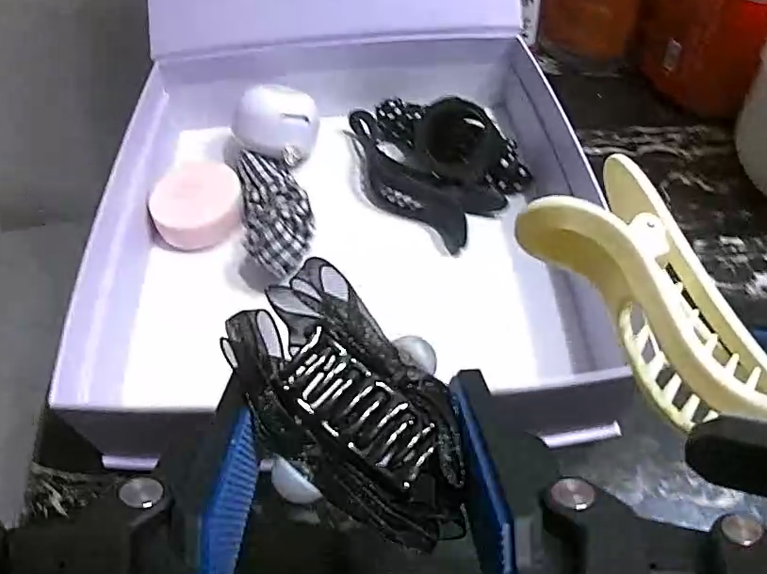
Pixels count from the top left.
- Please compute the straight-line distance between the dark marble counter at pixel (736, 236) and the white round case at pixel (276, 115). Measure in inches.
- 10.8in
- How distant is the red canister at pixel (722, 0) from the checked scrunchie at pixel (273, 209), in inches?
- 11.8in
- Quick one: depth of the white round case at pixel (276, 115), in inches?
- 12.0in
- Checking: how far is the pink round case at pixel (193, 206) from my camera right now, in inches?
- 11.4in
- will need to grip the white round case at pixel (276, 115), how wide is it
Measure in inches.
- 1.9in
